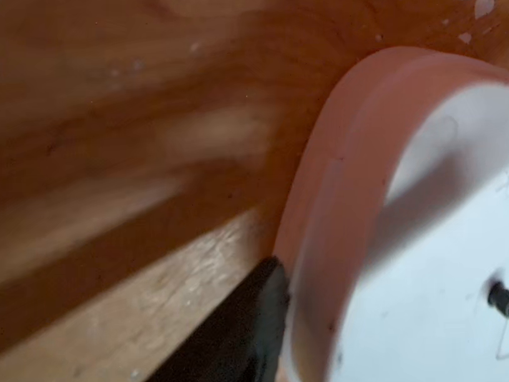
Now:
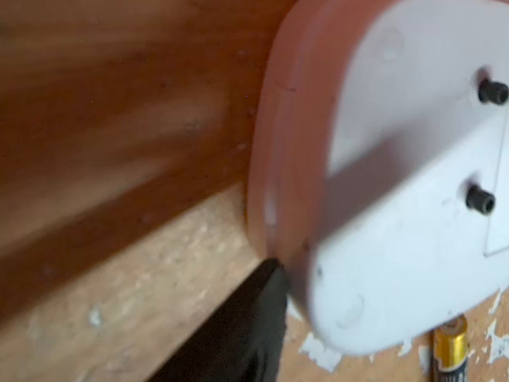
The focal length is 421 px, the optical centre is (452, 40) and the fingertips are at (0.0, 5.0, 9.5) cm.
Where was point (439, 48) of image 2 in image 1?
[483, 138]
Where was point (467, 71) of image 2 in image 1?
[508, 164]
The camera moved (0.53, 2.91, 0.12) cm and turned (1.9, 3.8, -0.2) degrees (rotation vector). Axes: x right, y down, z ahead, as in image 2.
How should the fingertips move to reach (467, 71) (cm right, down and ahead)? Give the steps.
In image 1: (508, 164)
Lens distortion: small
Corrected for the turn = (508, 164) rotated by (-1.9, -3.8, 0.2) degrees = (480, 179)
Parallax in y = 179 - 71 = 108 px
Pixels from centre = 179 - 40 = 139 px
Depth = (focal length × move down - pixels from centre × move ahead) / parallax = (421 × 2.91 - 139 × 0.12) / 108 = (1225.11 - 16.68) / 108 = 1208.43 / 108 = 11.2 cm
Right of the camera = (x - centre x) × depth / focal length = (467 - 452) × 11.2 / 421 = 0.4 cm
Down from the camera = (y - centre y) × depth / focal length = (71 - 40) × 11.2 / 421 = 0.8 cm
Offset = (right, down, depth) - fingertips = (0.4, 0.8, 11.2) - (0.0, 5.0, 9.5) = (0.4, -4.2, 1.7) cm
Would the fingertips close on that exact spot? no
